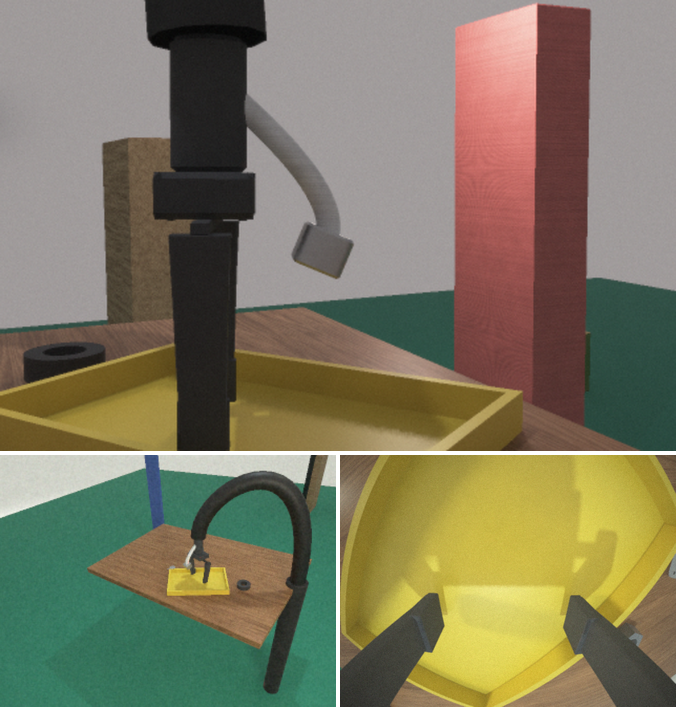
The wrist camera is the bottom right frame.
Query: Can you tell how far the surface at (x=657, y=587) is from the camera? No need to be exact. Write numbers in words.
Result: eleven centimetres
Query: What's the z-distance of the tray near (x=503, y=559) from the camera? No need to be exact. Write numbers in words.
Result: ten centimetres
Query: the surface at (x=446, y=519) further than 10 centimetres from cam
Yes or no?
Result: no
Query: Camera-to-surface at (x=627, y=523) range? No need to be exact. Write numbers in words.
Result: nine centimetres
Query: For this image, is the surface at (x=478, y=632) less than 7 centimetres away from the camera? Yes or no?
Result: no
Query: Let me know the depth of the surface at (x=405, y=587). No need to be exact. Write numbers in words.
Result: ten centimetres
